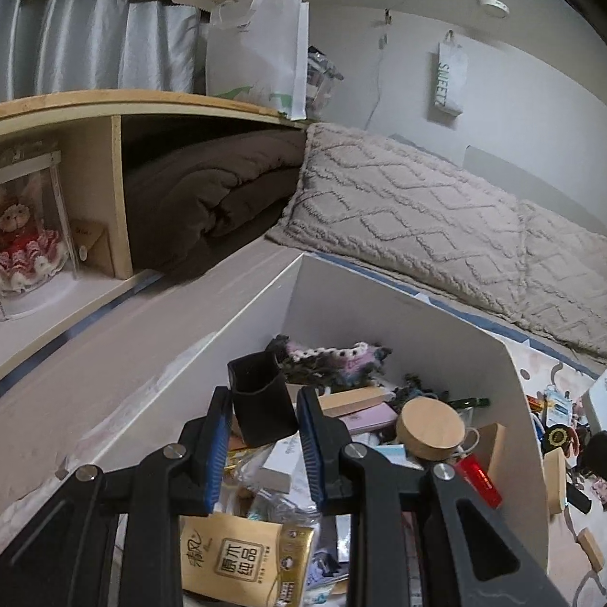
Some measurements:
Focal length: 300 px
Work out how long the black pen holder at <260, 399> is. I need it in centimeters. 3.7
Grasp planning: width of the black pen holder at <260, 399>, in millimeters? 21
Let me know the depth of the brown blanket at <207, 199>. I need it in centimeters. 39.8
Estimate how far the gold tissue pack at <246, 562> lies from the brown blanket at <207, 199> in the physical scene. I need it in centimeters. 42.0
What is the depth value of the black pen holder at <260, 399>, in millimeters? 103
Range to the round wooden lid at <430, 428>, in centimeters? 21.1
